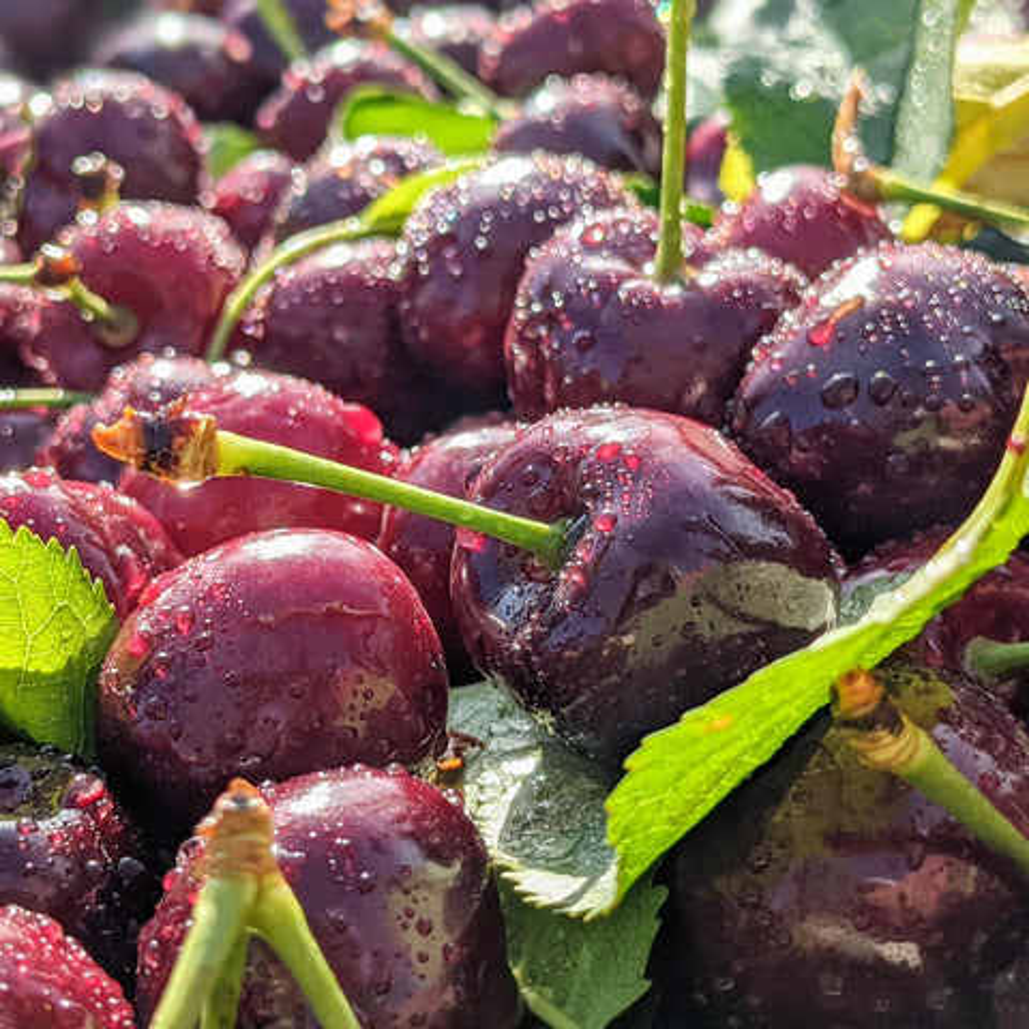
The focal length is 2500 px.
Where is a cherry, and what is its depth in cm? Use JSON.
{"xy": [637, 573], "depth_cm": 16.8}
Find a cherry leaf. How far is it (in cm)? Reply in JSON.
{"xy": [414, 121], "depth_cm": 29.4}
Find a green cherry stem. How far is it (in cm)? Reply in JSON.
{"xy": [277, 461], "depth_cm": 17.4}
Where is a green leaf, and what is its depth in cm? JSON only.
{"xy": [537, 804], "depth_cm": 17.7}
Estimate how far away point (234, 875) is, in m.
0.143
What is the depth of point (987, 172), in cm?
23.6
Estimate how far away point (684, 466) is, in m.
0.172
